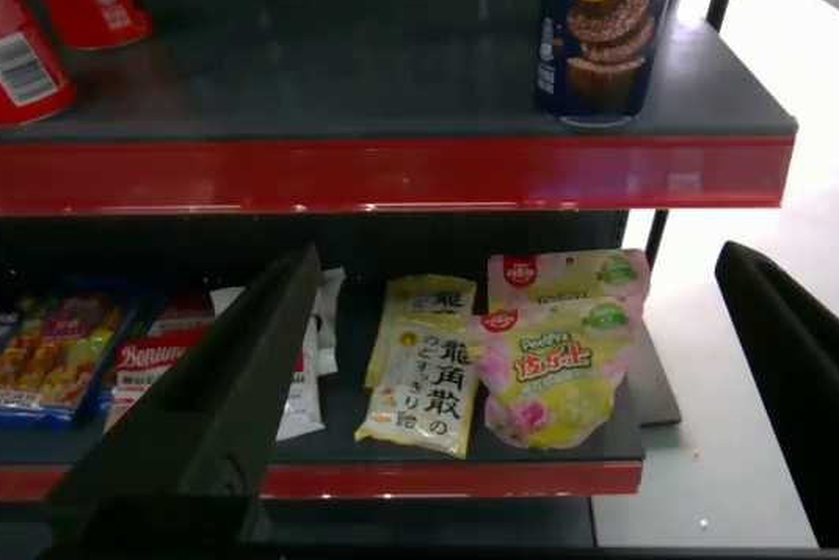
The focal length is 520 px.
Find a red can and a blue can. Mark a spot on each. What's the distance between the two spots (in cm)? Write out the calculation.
Red can: at (99, 21), depth ≈ 39.0 cm
Blue can: at (598, 27), depth ≈ 24.8 cm
Gap across the image ≈ 35.0 cm
Depth gap = 39.0 − 24.8 = 14.2 cm
Total distance = √(gap across the image² + depth gap²) = √(35.0² + 14.2²) = 37.8 cm
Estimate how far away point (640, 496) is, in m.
1.17
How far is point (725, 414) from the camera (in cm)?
130.5
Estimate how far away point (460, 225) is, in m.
0.75
